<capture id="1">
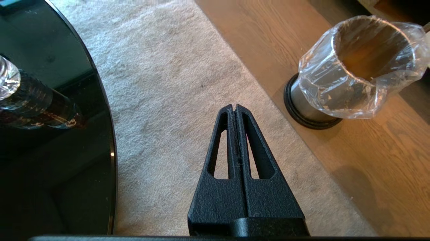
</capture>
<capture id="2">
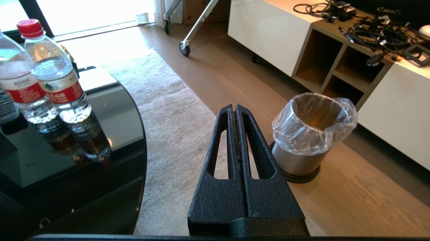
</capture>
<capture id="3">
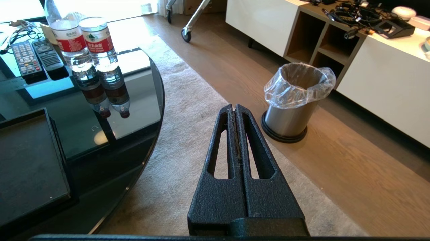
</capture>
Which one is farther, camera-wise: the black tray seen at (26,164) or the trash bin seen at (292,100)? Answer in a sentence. The farther one is the trash bin.
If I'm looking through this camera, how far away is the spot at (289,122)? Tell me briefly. 98.4 cm from the camera.
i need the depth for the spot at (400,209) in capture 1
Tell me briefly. 71.3 cm or so.
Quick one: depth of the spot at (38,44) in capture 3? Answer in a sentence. The depth is 67.7 cm.
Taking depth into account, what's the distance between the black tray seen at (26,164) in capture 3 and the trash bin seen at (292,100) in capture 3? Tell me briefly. ~78.2 cm
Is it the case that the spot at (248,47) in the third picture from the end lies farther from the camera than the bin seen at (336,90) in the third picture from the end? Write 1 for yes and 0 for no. 1
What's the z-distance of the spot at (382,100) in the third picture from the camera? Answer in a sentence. The camera is 99.4 cm from the spot at (382,100) in the third picture.
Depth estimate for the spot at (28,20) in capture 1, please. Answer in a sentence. It's roughly 34.2 cm from the lens.
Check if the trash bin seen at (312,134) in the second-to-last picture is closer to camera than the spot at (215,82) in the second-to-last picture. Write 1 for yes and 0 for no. 1
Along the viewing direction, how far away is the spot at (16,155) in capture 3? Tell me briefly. Maybe 41.4 cm.
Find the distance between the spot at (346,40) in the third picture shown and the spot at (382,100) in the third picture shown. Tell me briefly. Around 40.1 cm.
